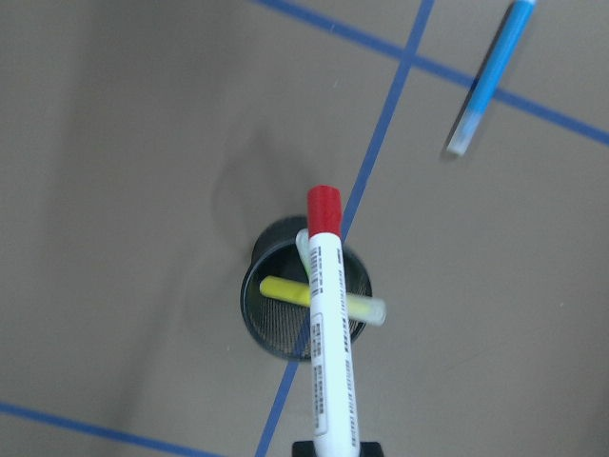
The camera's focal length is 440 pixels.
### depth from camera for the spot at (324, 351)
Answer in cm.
16.3

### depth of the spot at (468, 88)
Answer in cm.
37.6

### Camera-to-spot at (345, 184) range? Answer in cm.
38.5

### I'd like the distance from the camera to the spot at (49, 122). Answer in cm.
35.7

